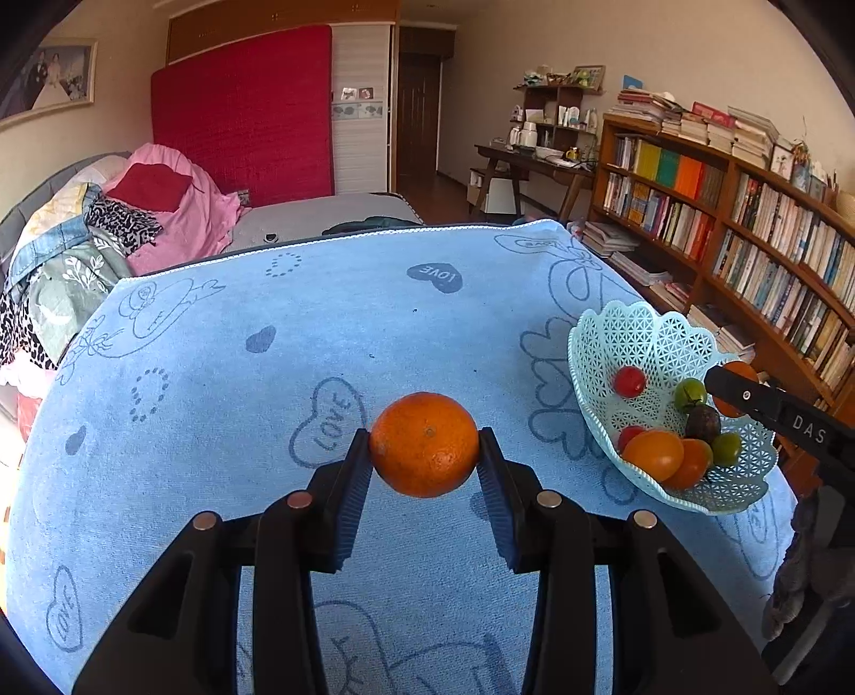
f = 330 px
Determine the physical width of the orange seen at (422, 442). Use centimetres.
about 3.7 cm
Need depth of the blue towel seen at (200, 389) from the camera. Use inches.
about 9.4 in
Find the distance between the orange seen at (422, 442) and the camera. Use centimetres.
about 10.4 cm
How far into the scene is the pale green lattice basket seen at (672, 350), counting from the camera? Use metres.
about 0.263 m
